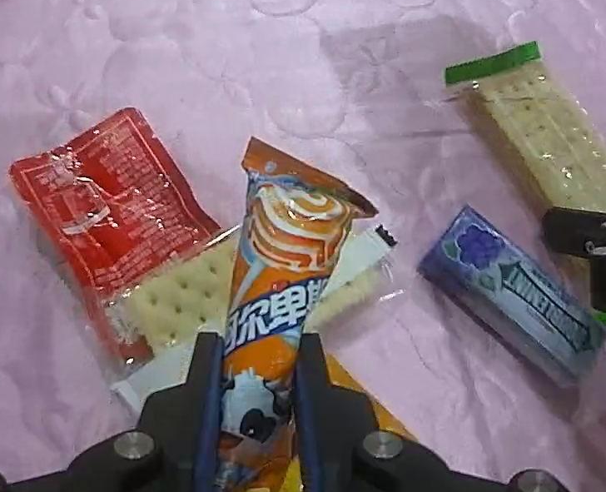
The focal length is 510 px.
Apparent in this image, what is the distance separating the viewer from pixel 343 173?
0.676 ft

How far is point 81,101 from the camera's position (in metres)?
0.21

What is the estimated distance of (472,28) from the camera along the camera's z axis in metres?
0.25

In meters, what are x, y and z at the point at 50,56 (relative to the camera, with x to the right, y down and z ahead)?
(-0.123, -0.092, 0.215)

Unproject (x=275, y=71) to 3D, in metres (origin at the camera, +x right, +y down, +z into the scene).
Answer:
(-0.012, -0.079, 0.223)

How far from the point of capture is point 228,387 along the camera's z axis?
10.3 cm

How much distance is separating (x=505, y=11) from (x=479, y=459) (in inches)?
9.30

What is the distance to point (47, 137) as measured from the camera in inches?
7.81

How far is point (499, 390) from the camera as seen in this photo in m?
0.18

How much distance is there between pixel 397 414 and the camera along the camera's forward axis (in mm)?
172

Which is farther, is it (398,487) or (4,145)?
(4,145)

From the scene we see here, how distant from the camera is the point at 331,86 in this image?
0.22 metres

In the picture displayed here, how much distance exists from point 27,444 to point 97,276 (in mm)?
68

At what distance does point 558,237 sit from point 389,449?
0.483 ft

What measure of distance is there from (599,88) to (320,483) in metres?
0.27

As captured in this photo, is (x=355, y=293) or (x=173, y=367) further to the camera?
(x=355, y=293)

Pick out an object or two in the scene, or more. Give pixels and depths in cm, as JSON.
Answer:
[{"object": "orange cone-shaped wrapper", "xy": [276, 288], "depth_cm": 11.4}]

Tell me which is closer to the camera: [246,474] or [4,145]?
[246,474]
